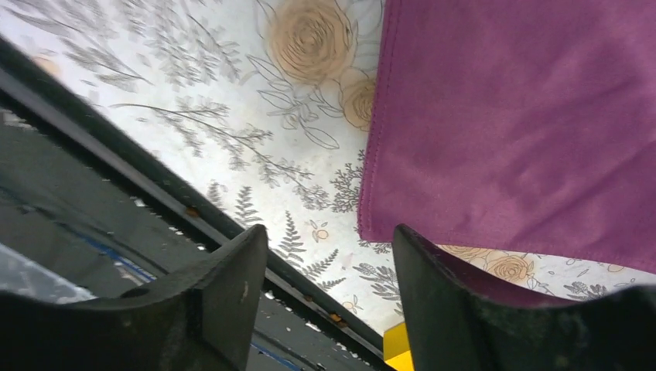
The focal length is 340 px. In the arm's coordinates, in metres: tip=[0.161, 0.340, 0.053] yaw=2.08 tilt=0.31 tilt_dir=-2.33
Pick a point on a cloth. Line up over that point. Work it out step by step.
Cloth: pixel (511, 158)
Spot straight below the gripper: (338, 174)
Gap right in the image ≈ 0.090 m
Gap up in the image ≈ 0.014 m
Image right, in the arm's axes = (cos(yaw), sin(yaw)) = (cos(2.08), sin(2.08)) = (-0.487, 0.873)
Image up, in the arm's axes = (-sin(yaw), cos(yaw)) = (-0.873, -0.487)
Move = gap right * image right + gap up * image up = 0.090 * (-0.487, 0.873) + 0.014 * (-0.873, -0.487) = (-0.056, 0.072) m
New position = tip + move = (0.161, 0.340) + (-0.056, 0.072) = (0.105, 0.412) m
Length of the move = sqrt((-0.056)^2 + 0.072^2) = 0.091 m
Lined up before moving (within 0.02 m)? 0.091 >= 0.02, so no
